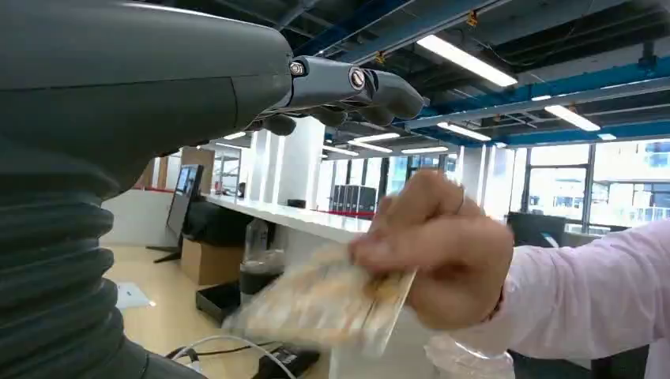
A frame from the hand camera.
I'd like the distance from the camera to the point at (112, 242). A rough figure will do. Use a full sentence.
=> Relative to the camera, the point at (112, 242) sits at a depth of 131 cm.
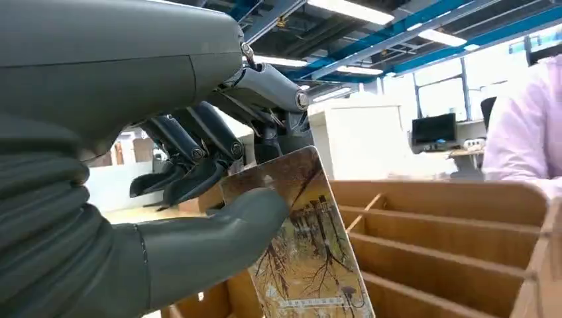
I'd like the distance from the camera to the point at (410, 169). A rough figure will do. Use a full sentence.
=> Relative to the camera, the point at (410, 169) sits at a depth of 47 cm.
